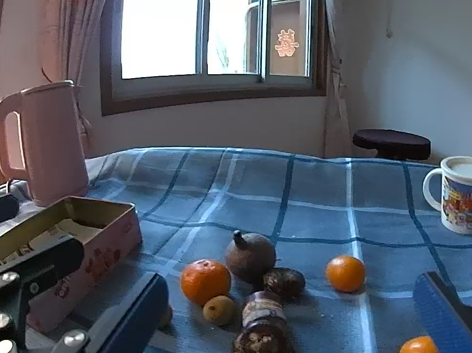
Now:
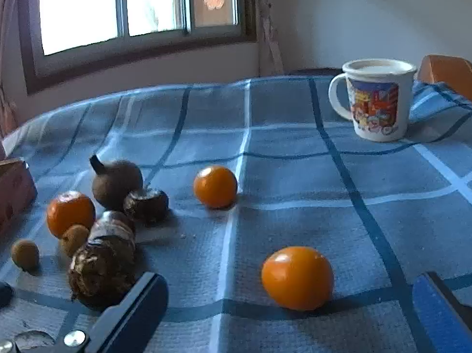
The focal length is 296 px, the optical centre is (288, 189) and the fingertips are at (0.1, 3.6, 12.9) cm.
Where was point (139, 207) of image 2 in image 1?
[284, 287]
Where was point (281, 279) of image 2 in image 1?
out of view
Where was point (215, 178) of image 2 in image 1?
[349, 268]
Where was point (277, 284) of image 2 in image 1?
out of view
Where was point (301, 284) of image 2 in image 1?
out of view
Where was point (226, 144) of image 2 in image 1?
[335, 224]
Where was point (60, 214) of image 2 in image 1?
[202, 282]
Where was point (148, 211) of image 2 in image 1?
[290, 290]
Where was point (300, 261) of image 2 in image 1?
[429, 348]
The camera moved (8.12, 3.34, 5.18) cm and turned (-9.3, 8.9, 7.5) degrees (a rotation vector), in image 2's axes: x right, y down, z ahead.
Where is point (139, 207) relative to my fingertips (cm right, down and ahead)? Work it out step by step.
Match in image 1: (284, 287)
Lens distortion: too large to triangulate
Depth by eye ≈ 21.4 cm
Right of the camera ≈ -11.8 cm
Down from the camera ≈ 1.4 cm
From the fingertips = (right, down, depth) - fingertips = (-11.8, 1.4, 21.4) - (0.1, 3.6, 12.9) = (-11.9, -2.2, 8.5) cm
Between the fingers? no
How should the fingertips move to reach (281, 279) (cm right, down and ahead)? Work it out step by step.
Match in image 1: out of view, so can't triangulate
Depth by eye ≈ 14.3 cm
Right of the camera ≈ -0.4 cm
Down from the camera ≈ 4.5 cm
From the fingertips = (right, down, depth) - fingertips = (-0.4, 4.5, 14.3) - (0.1, 3.6, 12.9) = (-0.5, 0.9, 1.4) cm
Between the fingers? maybe
